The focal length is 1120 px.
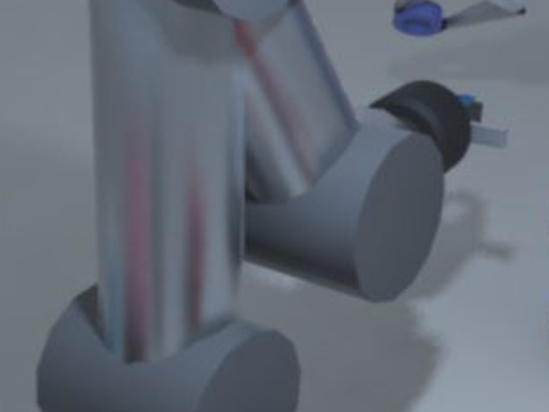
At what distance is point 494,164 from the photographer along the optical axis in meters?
1.240

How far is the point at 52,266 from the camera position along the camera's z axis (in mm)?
1088

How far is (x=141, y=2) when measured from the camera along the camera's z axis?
55.5 cm

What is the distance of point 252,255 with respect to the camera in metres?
0.691

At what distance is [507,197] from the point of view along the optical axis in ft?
3.831

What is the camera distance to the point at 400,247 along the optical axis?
0.672 meters

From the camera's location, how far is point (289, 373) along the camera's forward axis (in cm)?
66.7
